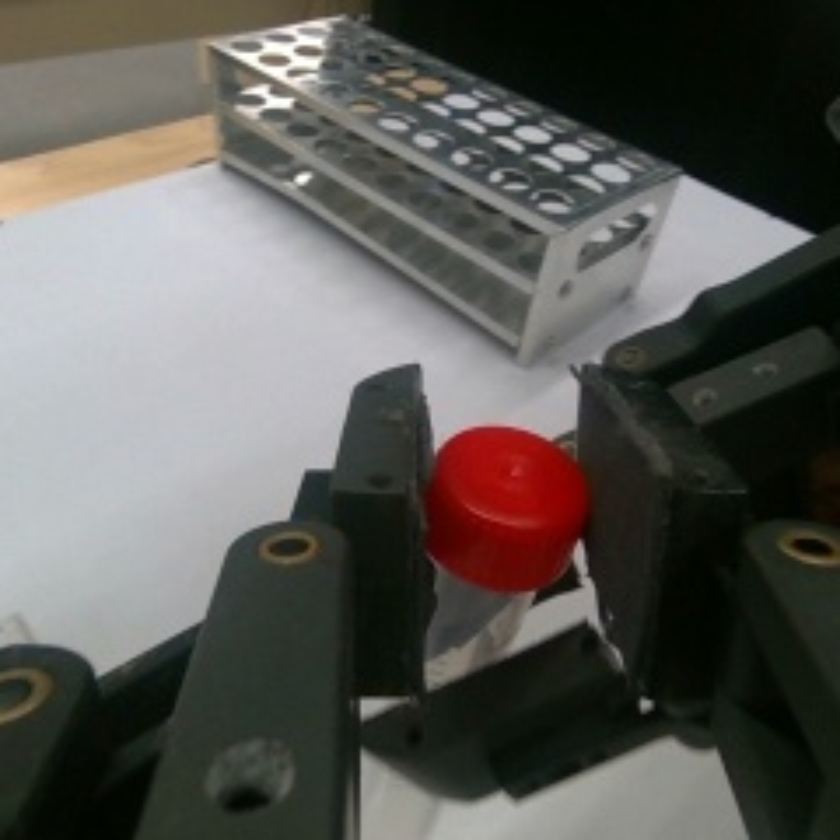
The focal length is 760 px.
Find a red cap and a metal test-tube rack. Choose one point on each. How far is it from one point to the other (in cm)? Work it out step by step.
Red cap: at (509, 488), depth: about 9.9 cm
Metal test-tube rack: at (498, 201), depth: about 32.4 cm
Difference in the image plane: about 10.4 cm
Depth difference = 32.4 - 9.9 = 22.5 cm
Total distance = sqrt(difference in the image plane^2 + depth difference^2) = sqrt(10.4^2 + 22.5^2) = 24.8 cm
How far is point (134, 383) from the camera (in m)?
0.320
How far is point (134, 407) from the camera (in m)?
0.310
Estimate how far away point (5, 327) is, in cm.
33.6
